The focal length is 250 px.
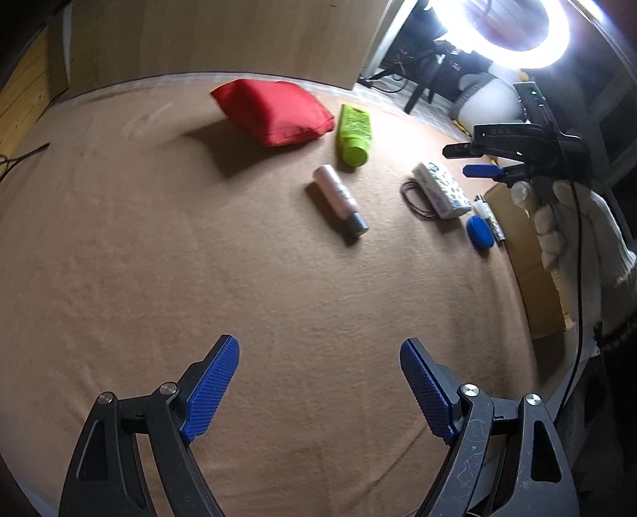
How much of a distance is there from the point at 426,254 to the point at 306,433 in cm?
20.1

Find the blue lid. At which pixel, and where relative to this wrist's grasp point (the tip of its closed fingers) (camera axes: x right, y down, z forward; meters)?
[480, 232], offset (0.212, -0.086, 0.140)

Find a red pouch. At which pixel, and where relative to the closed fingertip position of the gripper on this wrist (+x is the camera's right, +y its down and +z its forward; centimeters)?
[274, 110], offset (-4.1, -18.3, 5.8)

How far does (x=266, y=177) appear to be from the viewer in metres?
0.21

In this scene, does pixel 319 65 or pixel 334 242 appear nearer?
pixel 334 242

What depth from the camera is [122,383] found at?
11.4 centimetres

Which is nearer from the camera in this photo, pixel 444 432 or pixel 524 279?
pixel 444 432

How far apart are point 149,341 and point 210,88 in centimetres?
33.6

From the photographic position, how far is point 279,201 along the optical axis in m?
0.21

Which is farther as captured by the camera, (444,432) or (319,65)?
(319,65)

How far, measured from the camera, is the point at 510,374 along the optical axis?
0.711 ft

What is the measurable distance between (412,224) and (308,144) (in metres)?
0.14

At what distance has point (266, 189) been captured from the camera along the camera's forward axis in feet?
0.69

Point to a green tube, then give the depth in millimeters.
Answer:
(353, 133), 258 millimeters

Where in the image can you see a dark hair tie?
(415, 199)

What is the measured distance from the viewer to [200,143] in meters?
0.21

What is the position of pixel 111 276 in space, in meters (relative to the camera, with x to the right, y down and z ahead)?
(-0.159, 0.004, 0.137)

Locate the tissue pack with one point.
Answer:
[439,189]

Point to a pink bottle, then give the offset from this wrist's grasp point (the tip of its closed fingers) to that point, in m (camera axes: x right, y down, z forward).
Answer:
(338, 196), offset (0.017, -0.100, 0.076)

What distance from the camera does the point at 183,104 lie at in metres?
0.23

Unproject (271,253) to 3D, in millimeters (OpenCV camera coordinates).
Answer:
(-37, -14, 186)

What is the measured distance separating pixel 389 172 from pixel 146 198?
0.864 ft

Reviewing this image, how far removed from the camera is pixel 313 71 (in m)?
0.32
